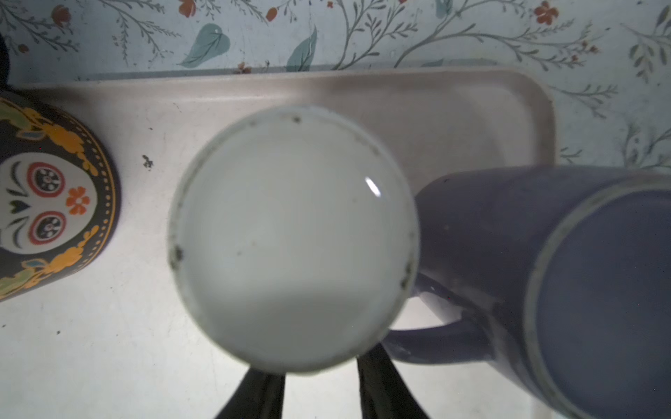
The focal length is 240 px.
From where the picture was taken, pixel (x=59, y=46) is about 5.8 inches away.
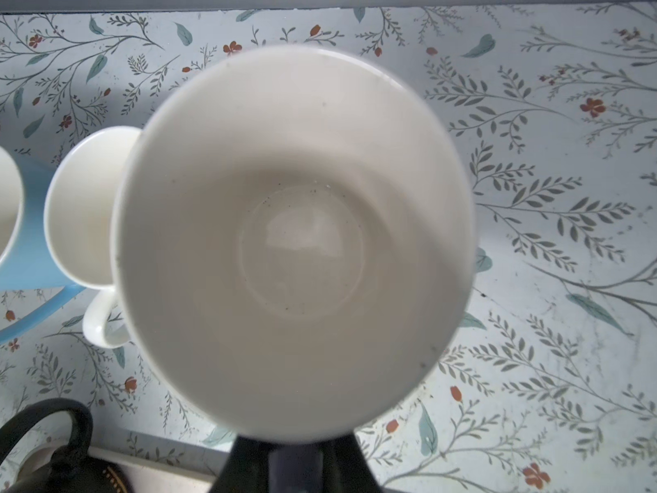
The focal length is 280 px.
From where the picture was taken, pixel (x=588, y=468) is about 8.0 inches away.
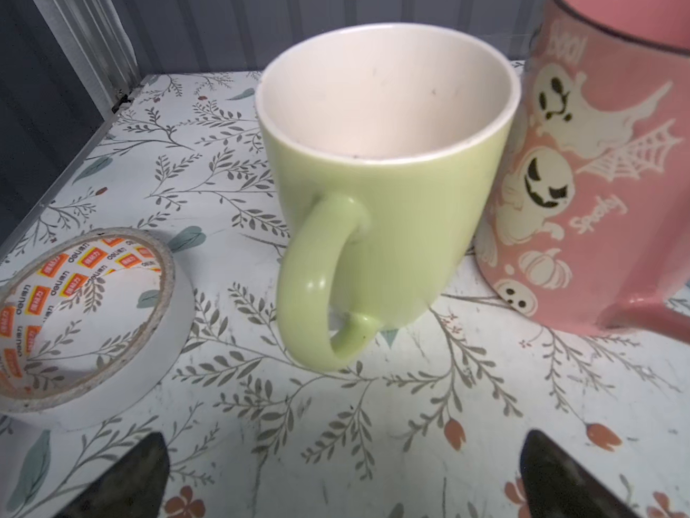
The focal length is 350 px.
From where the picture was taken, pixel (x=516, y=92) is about 4.0 inches away.
